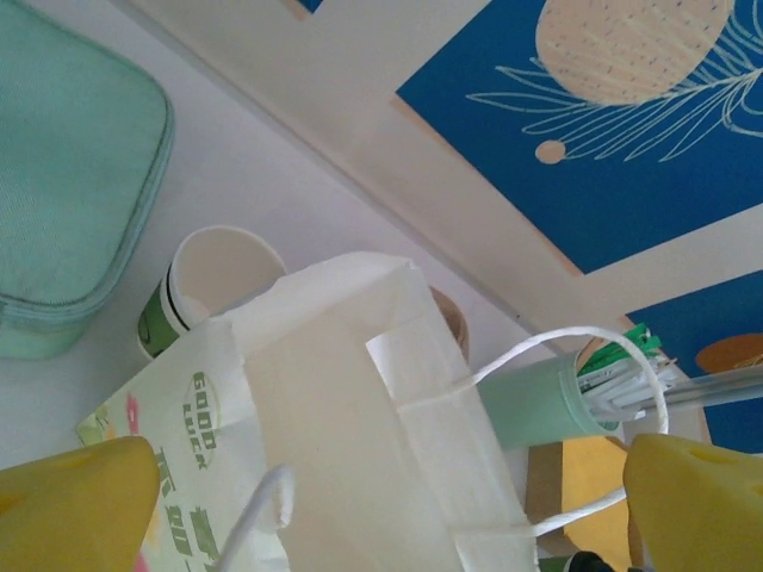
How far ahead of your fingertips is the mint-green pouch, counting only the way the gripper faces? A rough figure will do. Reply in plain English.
0.28 m in the pointing direction.
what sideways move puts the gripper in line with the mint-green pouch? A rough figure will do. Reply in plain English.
0.22 m left or so.
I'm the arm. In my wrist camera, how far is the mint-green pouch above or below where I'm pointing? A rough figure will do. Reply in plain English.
A correction of 0.03 m up.
